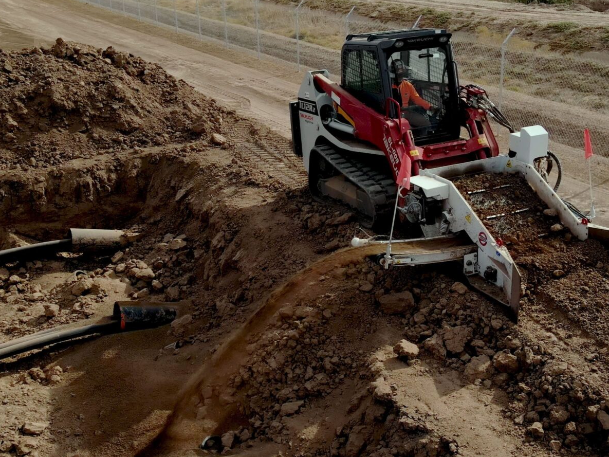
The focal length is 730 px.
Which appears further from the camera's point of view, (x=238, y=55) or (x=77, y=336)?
(x=238, y=55)

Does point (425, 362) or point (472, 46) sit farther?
point (472, 46)

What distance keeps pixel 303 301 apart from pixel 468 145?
10.2 ft

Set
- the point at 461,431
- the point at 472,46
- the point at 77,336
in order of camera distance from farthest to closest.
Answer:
the point at 472,46 > the point at 77,336 > the point at 461,431

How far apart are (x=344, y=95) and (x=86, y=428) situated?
5.58 meters

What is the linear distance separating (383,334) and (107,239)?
620 cm

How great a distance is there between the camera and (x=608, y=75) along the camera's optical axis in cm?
1804

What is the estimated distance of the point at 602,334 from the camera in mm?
6967

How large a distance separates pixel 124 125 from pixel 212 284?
210 inches

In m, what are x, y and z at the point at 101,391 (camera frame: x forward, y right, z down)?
(8.95, -2.43, 1.97)

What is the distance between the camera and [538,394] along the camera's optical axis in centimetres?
647

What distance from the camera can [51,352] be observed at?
32.2 ft

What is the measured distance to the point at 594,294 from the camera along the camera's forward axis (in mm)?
7460

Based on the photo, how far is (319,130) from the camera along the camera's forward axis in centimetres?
1118

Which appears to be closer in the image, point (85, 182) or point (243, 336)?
point (243, 336)

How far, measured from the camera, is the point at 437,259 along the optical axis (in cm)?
783

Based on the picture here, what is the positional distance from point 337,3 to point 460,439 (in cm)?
3012

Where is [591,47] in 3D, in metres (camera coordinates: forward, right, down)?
(22.47, 9.02, -5.72)

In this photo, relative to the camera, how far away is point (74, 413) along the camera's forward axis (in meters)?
8.65

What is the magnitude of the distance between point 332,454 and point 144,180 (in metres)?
8.27

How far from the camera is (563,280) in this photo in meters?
7.73

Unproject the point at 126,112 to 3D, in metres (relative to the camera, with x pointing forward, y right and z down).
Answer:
(14.81, -3.51, -2.30)

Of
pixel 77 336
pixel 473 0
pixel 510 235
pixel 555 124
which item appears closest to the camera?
pixel 510 235
